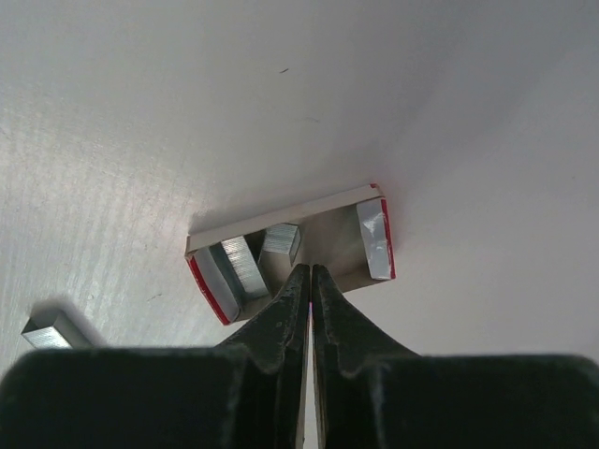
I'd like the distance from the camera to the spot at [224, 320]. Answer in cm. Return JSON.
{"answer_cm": 15.0}

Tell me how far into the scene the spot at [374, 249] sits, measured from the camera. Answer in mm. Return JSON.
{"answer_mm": 143}

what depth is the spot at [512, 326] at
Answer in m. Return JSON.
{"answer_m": 0.193}

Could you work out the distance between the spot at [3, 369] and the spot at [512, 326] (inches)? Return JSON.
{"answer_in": 8.9}

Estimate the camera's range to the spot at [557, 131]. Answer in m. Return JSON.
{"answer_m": 0.133}

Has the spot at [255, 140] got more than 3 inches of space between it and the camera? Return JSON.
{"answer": true}

